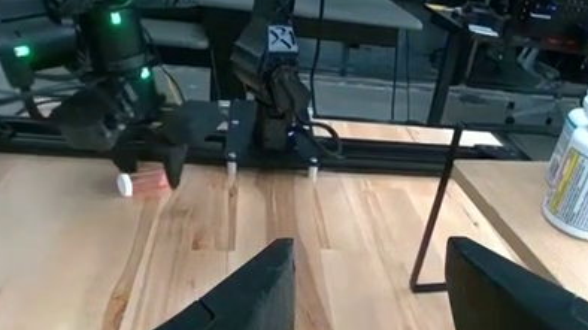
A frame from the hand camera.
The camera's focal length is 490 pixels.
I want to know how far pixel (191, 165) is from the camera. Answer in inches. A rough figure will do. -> 25 inches.
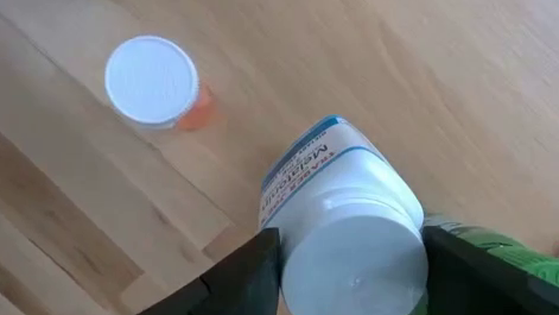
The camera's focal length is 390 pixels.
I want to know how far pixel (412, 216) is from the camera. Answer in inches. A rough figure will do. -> 4 inches.
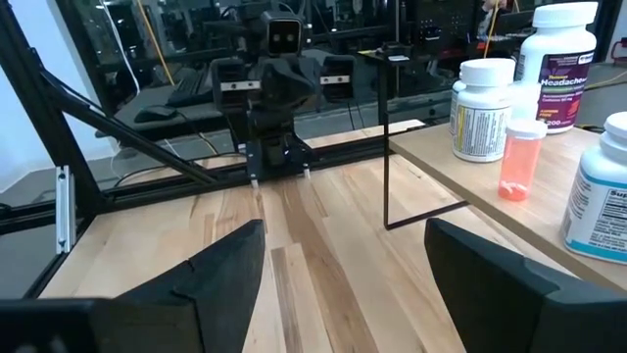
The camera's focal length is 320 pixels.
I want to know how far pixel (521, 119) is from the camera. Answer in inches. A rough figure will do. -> 13 inches.
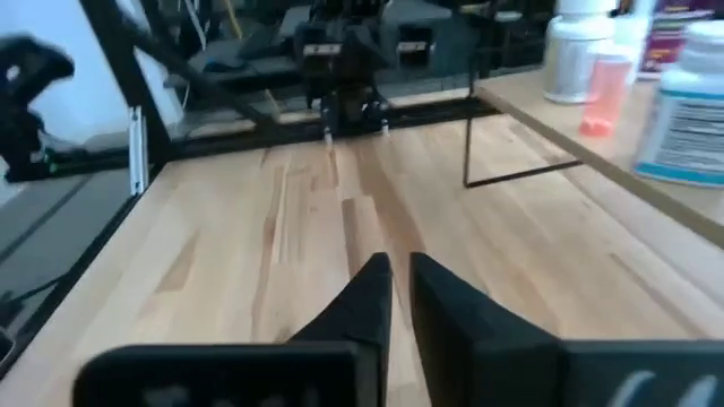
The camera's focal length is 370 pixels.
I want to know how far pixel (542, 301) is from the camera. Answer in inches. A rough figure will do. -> 13 inches.
